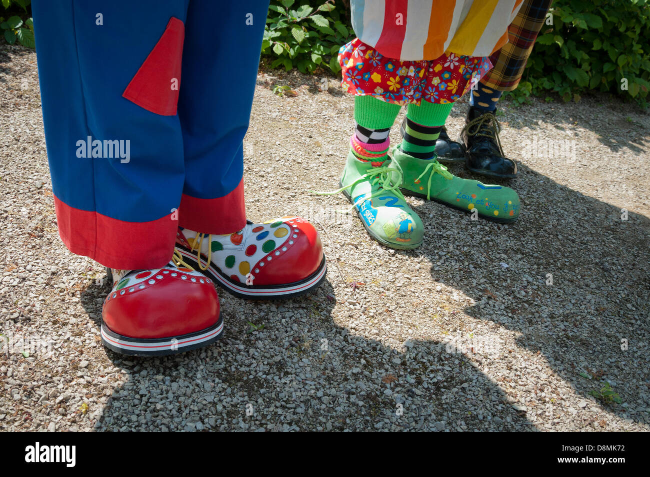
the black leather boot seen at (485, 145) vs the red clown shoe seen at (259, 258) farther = The black leather boot
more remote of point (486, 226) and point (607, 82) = Point (607, 82)
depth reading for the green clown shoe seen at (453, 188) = 1.37 meters
